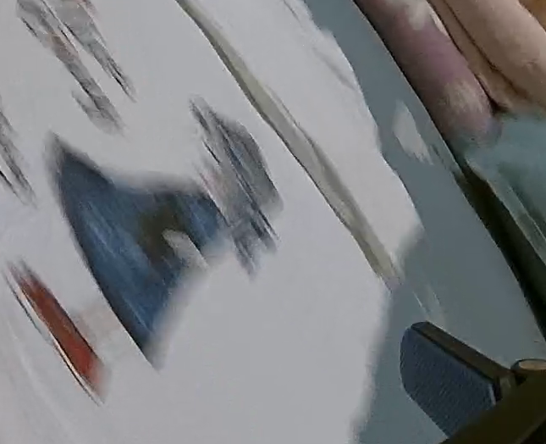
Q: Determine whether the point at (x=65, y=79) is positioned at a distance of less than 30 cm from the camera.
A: yes
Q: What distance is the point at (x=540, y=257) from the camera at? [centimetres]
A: 86.1 cm
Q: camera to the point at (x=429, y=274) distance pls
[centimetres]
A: 50.8 cm
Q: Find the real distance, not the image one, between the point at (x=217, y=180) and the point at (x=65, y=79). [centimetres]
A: 8.5 cm
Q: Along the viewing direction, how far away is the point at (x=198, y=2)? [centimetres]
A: 35.6 cm
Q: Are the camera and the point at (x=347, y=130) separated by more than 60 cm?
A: no
